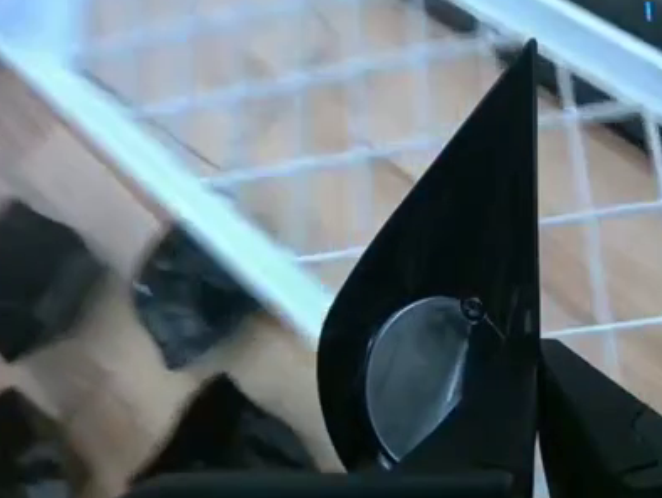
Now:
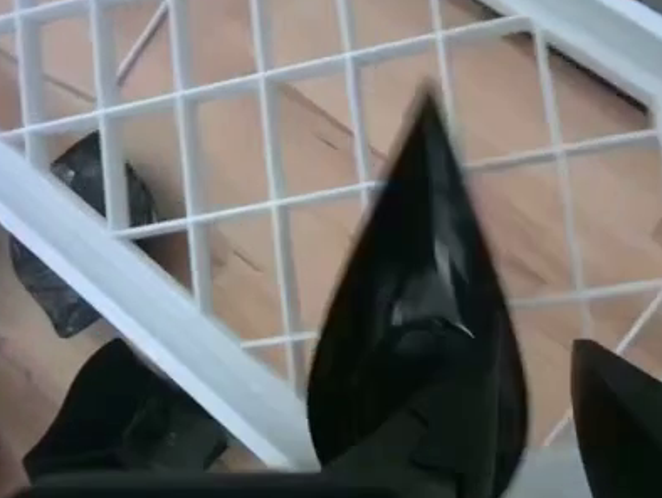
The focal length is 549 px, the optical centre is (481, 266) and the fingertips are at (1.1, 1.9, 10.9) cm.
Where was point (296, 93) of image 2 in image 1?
[396, 168]
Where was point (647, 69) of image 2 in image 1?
out of view
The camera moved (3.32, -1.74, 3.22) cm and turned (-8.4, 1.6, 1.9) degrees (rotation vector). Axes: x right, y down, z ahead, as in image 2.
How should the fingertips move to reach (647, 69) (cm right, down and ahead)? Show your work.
In image 1: out of view, so can't triangulate
Depth ≈ 12.8 cm
Right of the camera = (x - centre x) × depth / focal length = (647 - 481) × 12.8 / 549 = 3.9 cm
Down from the camera = (y - centre y) × depth / focal length = (69 - 266) × 12.8 / 549 = -4.6 cm
From the fingertips = (right, down, depth) - fingertips = (3.9, -4.6, 12.8) - (1.1, 1.9, 10.9) = (2.8, -6.5, 1.9) cm
Would closing now pinch that exact spot? no
